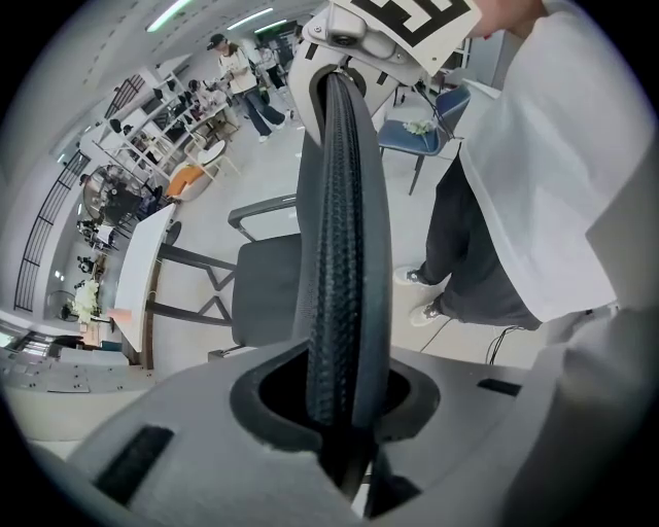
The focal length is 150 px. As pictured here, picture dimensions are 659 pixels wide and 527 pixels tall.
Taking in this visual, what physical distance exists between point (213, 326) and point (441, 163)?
8.658 ft

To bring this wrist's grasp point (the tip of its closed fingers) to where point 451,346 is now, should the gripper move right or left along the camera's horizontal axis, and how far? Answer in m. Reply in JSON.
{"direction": "right", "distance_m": 0.783}

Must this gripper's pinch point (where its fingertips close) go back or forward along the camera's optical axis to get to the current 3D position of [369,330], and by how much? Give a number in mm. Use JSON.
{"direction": "back", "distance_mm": 45}

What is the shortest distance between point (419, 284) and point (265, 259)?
94.7 centimetres

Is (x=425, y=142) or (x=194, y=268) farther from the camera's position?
(x=194, y=268)

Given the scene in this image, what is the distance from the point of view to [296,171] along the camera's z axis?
1516mm

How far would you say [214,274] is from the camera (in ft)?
4.205

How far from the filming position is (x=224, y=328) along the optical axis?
3.602 ft

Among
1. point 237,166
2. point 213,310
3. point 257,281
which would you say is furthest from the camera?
point 237,166

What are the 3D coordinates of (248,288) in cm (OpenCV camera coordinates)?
(-36.4, 12.3, 65.7)

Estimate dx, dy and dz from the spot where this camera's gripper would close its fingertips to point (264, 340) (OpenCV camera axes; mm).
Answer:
(-269, 265, 455)

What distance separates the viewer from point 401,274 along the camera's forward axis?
37.26 inches

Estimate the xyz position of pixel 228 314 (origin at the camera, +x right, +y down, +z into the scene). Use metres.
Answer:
(-0.827, 0.434, 1.113)

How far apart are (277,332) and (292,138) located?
92.38 inches

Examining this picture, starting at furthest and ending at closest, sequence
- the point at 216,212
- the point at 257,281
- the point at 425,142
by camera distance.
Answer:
the point at 216,212
the point at 425,142
the point at 257,281

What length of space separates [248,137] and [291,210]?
7.187ft

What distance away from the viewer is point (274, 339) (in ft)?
1.834

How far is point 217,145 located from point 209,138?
6.403ft

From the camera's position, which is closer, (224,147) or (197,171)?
(224,147)

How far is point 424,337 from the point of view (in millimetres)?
834

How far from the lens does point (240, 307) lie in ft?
2.090

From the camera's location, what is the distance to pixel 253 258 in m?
0.692

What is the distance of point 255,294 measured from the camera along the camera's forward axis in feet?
2.103

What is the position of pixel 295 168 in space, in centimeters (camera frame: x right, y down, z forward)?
(-36.9, -103.2, 153.6)

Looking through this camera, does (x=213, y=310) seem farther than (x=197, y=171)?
No

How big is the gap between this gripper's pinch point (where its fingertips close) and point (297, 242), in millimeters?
607

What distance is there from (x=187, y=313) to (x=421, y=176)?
6.823 ft
